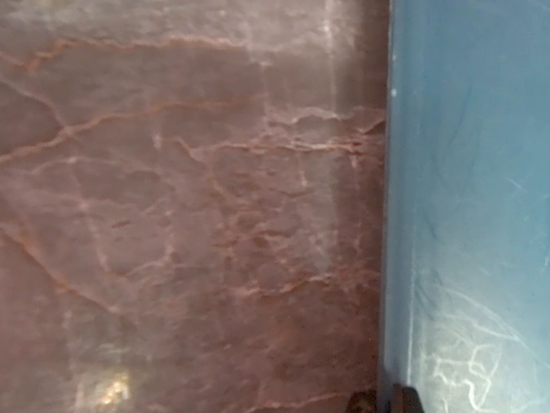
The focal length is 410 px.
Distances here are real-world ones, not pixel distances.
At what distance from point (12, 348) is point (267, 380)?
0.169ft

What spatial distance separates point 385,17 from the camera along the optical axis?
0.290 feet

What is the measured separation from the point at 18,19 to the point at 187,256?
0.05 meters

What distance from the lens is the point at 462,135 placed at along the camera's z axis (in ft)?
0.29

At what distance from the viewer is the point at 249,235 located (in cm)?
9.7

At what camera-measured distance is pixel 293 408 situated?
10.2 cm

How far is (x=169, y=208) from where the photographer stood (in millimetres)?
98

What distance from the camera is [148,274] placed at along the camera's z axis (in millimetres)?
100

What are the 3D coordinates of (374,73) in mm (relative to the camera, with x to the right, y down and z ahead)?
(23, -28, 90)

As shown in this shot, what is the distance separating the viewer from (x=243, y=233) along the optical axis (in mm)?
97

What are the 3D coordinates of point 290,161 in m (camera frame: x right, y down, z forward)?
(0.004, -0.010, 0.095)

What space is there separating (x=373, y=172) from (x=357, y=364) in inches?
1.70

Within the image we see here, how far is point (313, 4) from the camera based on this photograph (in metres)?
0.09

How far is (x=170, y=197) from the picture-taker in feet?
0.32

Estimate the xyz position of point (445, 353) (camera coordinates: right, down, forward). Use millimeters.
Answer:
(41, 33, 95)

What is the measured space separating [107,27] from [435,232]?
0.266ft

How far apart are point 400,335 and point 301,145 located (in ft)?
0.16

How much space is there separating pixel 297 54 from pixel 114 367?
74 mm
